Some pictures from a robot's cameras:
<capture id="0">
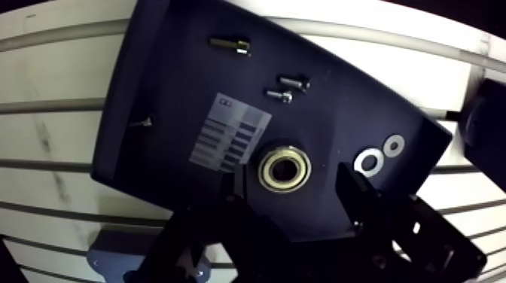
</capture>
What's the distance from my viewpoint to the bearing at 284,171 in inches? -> The camera is 7.3 inches from the bearing at 284,171.
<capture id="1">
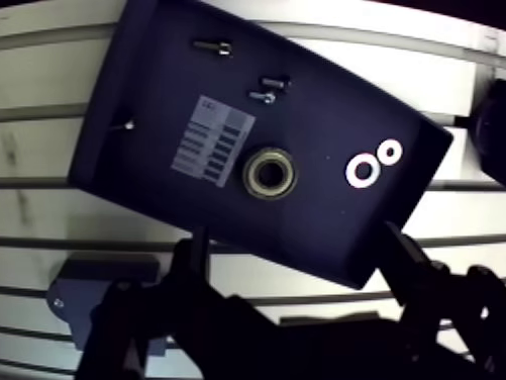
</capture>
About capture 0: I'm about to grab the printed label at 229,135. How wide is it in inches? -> It's about 1.4 inches across.
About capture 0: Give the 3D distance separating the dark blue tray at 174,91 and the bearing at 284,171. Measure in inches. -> The distance is about 3.4 inches.
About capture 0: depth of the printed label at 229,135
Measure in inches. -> Around 7.1 inches.
